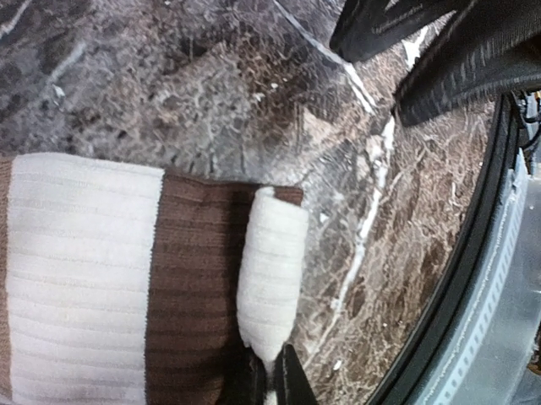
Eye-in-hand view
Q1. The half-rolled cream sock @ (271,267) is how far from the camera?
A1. 8.1 centimeters.

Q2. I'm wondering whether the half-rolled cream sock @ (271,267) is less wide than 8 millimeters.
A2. Nope.

